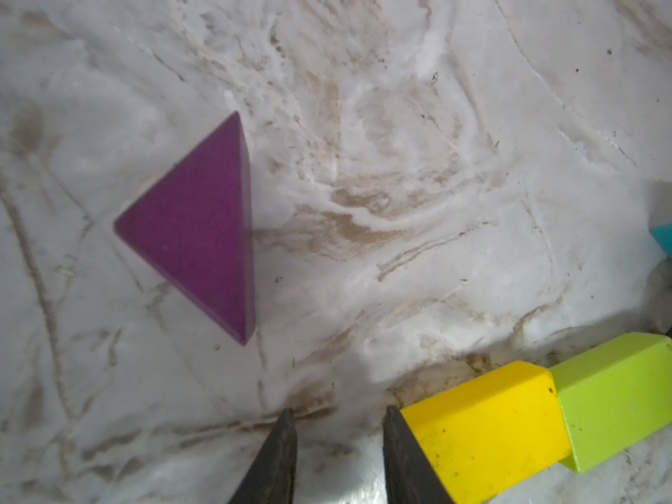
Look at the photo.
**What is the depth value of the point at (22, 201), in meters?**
approx. 0.089m

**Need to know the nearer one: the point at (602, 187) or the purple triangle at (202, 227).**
the purple triangle at (202, 227)

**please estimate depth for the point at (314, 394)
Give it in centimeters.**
approx. 9.9cm

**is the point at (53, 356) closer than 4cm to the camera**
no

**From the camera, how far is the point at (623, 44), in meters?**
approx. 0.142m

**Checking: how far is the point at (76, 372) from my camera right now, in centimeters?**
approx. 8.7cm

